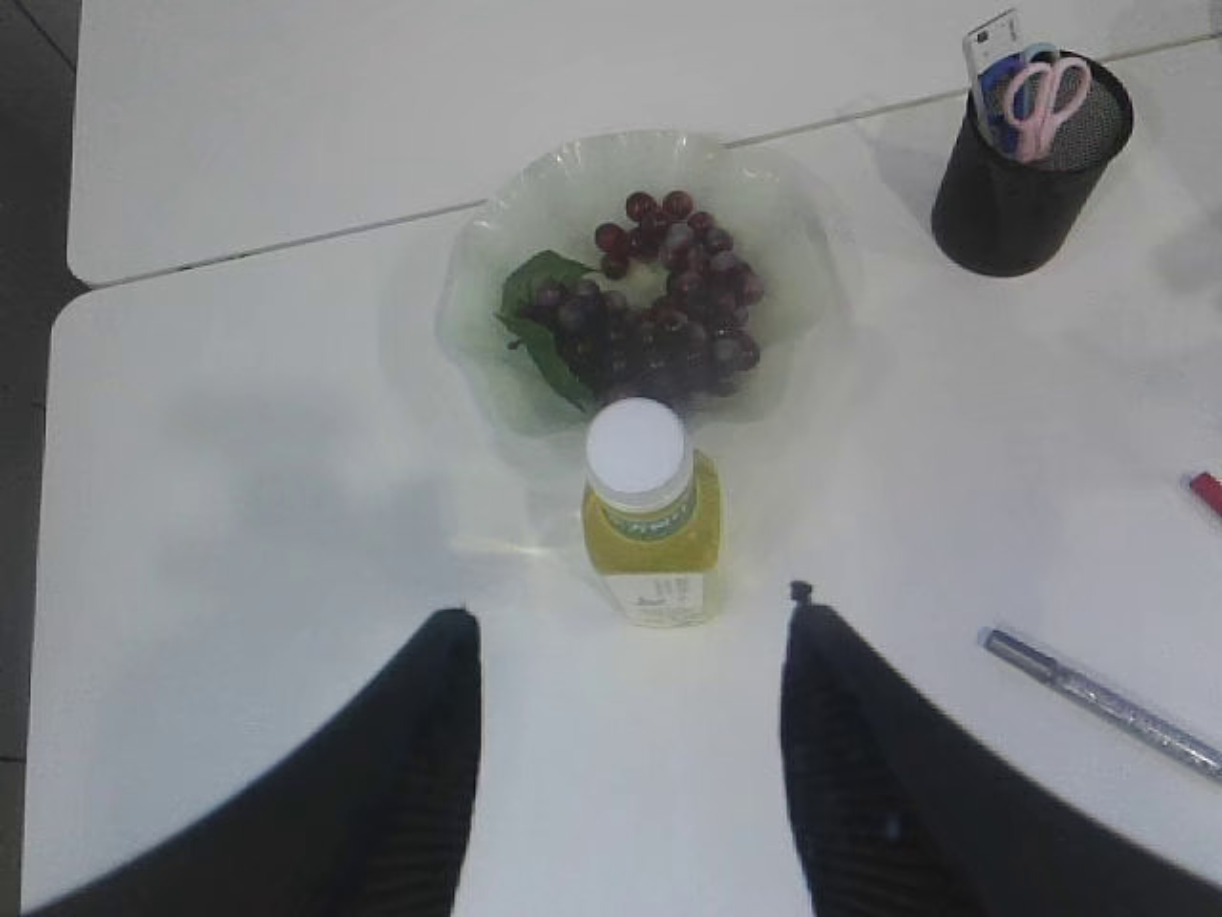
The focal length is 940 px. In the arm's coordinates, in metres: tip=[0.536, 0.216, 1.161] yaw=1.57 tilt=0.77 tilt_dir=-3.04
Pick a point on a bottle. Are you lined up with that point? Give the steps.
Bottle: at (652, 507)
Going straight down, the gripper lands at: (696, 793)
Error right in the picture ≈ -0.010 m
Error up in the picture ≈ 0.093 m
Picture right, in the arm's axes = (cos(yaw), sin(yaw)) = (cos(1.57), sin(1.57)) = (0.001, 1.000)
Picture up, in the arm's axes = (-sin(yaw), cos(yaw)) = (-1.000, 0.001)
Move = error right * picture right + error up * picture up = -0.010 * (0.001, 1.000) + 0.093 * (-1.000, 0.001) = (-0.093, -0.010) m
Goal = tip + move = (0.536, 0.216) + (-0.093, -0.010) = (0.443, 0.206) m
Distance to move = sqrt((-0.093)^2 + (-0.010)^2) = 0.094 m
Lined up (within 0.02 m)? 0.094 >= 0.02, so no
